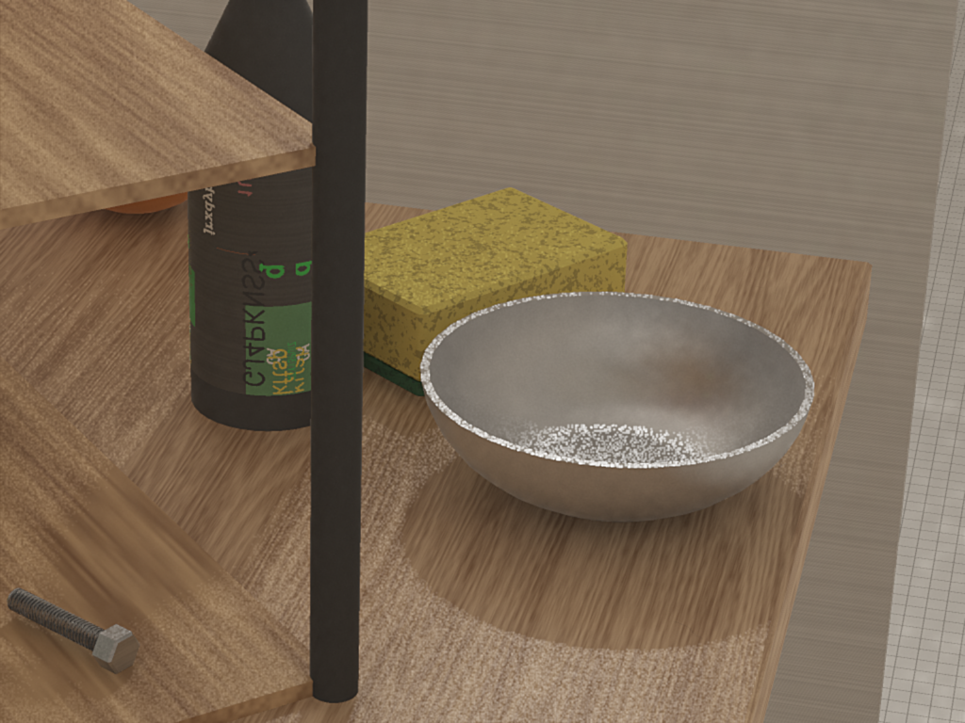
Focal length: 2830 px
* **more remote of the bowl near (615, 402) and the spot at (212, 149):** the bowl near (615, 402)
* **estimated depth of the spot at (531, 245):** 1124 millimetres
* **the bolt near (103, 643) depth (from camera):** 888 millimetres
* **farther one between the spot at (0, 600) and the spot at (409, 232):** the spot at (409, 232)
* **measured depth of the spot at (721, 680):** 910 millimetres
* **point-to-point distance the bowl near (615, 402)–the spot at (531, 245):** 90 millimetres
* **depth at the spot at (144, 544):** 965 millimetres
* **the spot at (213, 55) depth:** 1009 millimetres
